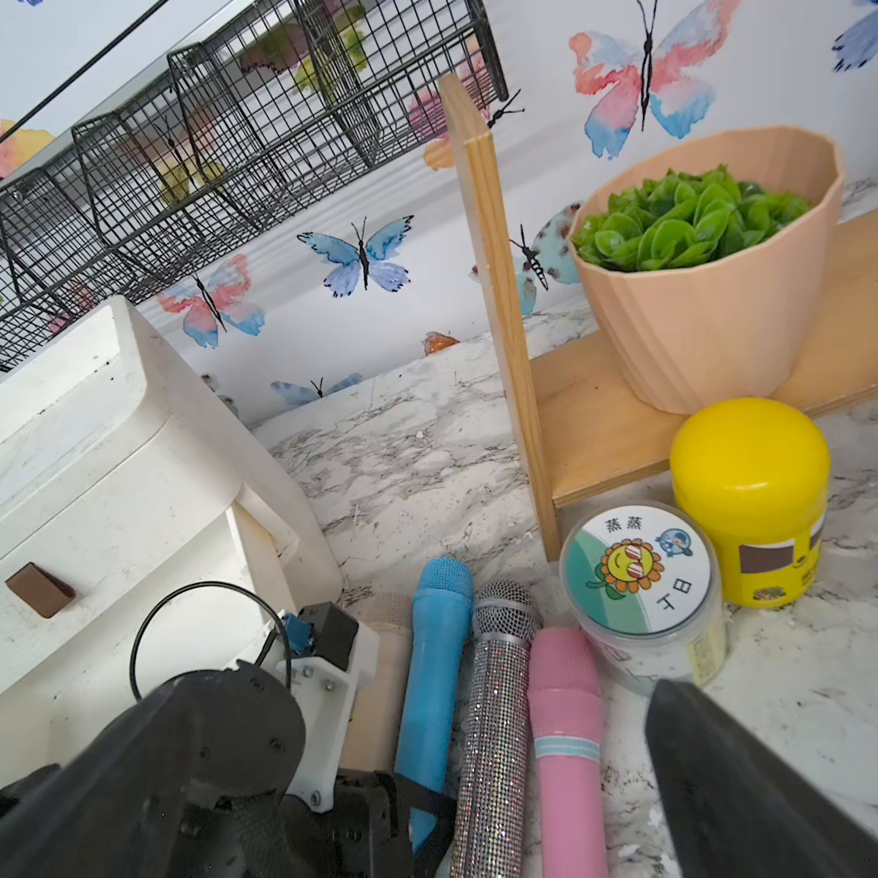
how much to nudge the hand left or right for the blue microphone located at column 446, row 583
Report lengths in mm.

27 mm to the right

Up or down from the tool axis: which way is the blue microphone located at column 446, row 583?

down

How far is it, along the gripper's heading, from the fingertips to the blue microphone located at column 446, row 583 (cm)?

22.5 cm

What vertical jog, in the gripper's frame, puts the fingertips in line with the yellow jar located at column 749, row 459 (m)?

0.037 m down

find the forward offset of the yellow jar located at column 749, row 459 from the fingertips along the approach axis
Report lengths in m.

0.164 m

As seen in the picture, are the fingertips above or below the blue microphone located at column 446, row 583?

below

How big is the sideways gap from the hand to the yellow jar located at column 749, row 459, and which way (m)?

0.176 m to the right

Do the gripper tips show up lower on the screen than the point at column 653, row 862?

no

